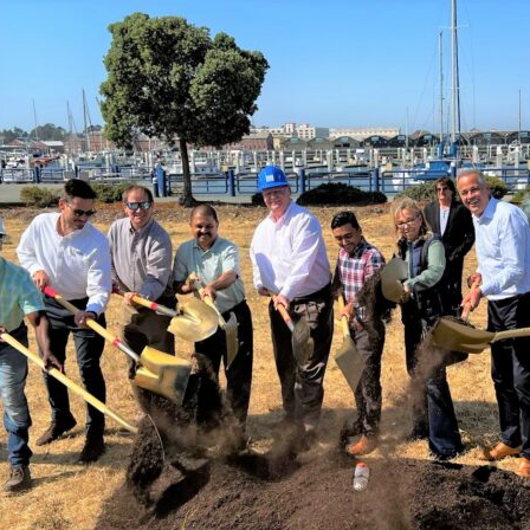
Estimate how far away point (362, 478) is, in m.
3.94
